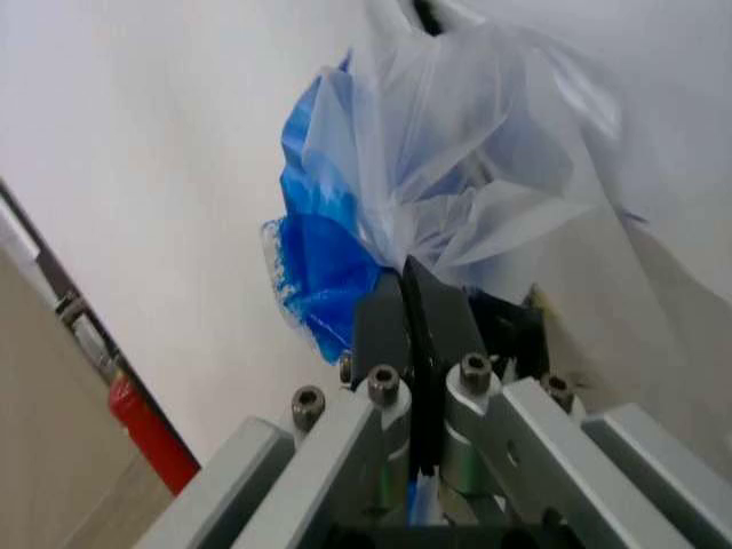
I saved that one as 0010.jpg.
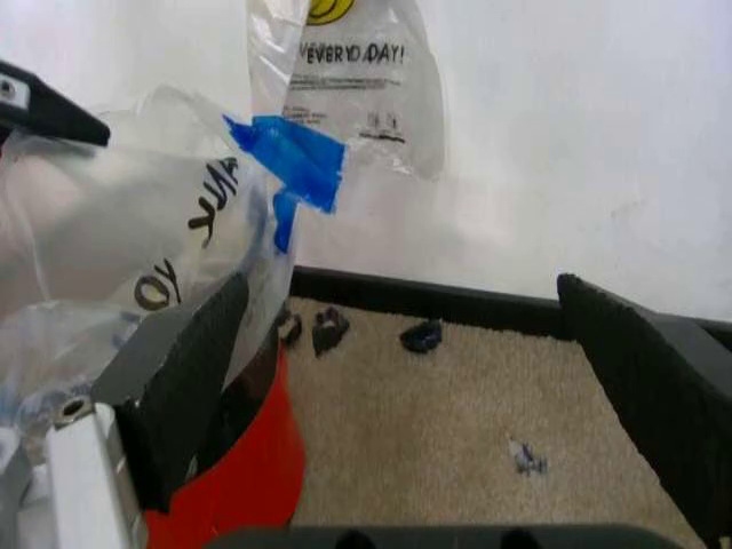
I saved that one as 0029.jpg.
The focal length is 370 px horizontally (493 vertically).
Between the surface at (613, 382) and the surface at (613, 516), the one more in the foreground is the surface at (613, 382).
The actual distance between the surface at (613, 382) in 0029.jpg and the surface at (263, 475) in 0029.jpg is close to 31.7 cm.
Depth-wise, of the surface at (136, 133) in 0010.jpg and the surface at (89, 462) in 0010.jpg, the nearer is the surface at (136, 133) in 0010.jpg.
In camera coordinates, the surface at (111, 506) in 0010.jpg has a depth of 157.9 cm.
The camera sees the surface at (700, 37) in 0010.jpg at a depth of 23.1 cm.
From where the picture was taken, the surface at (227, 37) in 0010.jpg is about 36.9 cm away.
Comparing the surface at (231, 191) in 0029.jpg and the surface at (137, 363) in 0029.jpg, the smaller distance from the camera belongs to the surface at (137, 363) in 0029.jpg.
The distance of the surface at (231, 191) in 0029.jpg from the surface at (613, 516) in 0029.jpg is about 43.4 cm.
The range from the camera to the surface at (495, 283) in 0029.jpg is 51.7 cm.
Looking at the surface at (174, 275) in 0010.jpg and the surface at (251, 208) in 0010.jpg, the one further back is the surface at (174, 275) in 0010.jpg.
